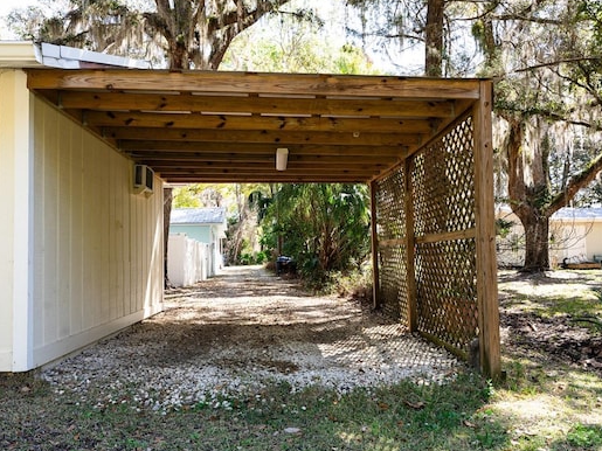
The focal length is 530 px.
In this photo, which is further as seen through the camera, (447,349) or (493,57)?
(493,57)

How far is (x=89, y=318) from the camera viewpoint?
5.68 m

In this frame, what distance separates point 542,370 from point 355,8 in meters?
6.74

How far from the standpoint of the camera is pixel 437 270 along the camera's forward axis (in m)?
6.03

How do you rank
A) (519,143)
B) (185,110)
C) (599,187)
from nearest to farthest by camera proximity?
(185,110) → (519,143) → (599,187)

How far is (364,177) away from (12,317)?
6062 millimetres

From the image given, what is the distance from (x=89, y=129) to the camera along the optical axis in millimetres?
5625

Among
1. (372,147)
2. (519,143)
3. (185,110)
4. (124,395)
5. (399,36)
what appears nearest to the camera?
(124,395)

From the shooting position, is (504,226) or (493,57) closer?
(493,57)

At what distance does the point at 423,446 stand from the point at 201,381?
77.2 inches

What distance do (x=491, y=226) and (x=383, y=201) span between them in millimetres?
4292

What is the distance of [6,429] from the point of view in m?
3.20

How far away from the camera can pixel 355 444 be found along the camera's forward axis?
3023 millimetres

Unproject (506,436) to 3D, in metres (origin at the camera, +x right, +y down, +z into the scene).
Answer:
(1.21, 1.24, 3.11)

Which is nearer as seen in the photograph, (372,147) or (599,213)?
(372,147)

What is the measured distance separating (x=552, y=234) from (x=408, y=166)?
8854 mm

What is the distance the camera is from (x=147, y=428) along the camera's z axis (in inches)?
129

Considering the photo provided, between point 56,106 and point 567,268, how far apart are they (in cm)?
1908

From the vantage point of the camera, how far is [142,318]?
7.90 metres

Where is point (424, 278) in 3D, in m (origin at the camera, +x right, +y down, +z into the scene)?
(1.53, 0.66, 6.52)

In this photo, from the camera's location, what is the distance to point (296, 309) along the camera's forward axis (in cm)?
932

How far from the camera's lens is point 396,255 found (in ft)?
25.6

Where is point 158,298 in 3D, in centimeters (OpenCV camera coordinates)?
(-243, 124, 905)
